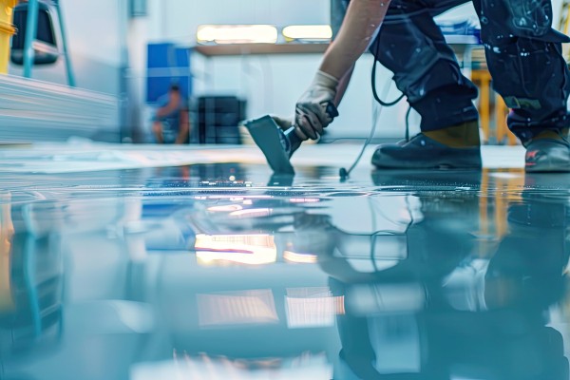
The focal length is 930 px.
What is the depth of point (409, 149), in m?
2.609
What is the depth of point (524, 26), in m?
2.371
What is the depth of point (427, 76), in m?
2.595
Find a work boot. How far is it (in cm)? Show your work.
Position in the image: (434, 150)
Endpoints: (372, 159), (479, 143)
Size in the image = sqrt((479 - 372)^2 + (159 - 143)^2) = 108 px
Actual size: about 30.1 cm
Distance from the camera = focal length * actual size / size in the image = 930 * 30.1 / 108 = 259.2 cm
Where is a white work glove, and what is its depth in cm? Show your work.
Position in the image: (315, 106)
Endpoints: (303, 139), (328, 74)
Size in the image = sqrt((328 - 303)^2 + (139 - 74)^2) = 70 px
Actual size: about 17.3 cm
Distance from the camera = focal length * actual size / size in the image = 930 * 17.3 / 70 = 229.8 cm
